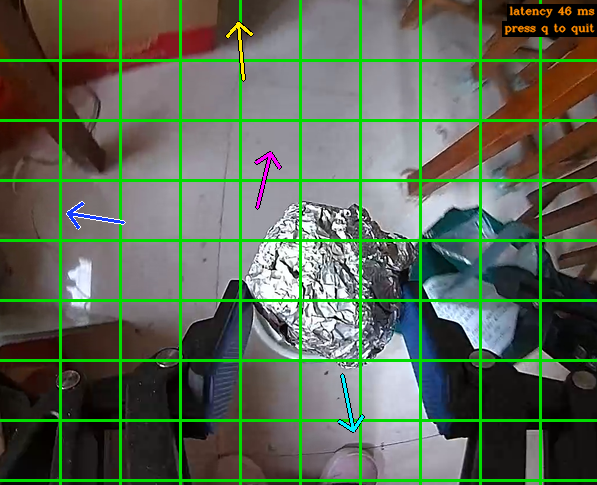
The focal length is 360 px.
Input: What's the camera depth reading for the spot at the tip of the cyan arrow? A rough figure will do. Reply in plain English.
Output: Its depth is about 629 millimeters.
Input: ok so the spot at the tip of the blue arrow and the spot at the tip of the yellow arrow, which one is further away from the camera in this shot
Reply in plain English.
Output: That's the spot at the tip of the yellow arrow.
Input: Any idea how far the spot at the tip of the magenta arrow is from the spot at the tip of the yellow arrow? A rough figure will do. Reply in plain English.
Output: Looks like 364 millimeters.
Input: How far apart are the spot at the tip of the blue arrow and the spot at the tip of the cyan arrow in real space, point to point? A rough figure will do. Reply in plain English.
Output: Around 691 millimeters.
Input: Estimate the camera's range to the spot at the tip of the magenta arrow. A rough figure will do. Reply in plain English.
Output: It's roughly 700 millimeters from the lens.
